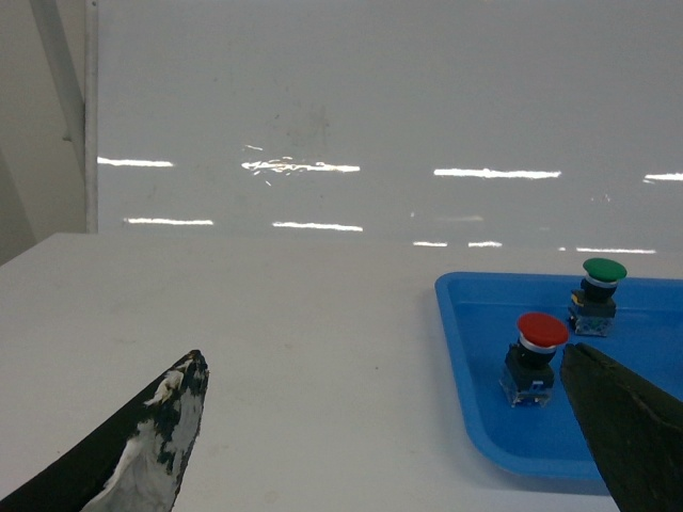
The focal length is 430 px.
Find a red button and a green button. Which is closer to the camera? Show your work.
Red button: pixel (541, 330), depth ~ 33.2 cm
Green button: pixel (608, 271), depth ~ 41.2 cm
Comparison: 33.2 < 41.2
Closer to the camera: red button
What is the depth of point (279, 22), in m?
0.631
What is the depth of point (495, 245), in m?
0.650
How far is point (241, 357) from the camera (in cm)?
42.3
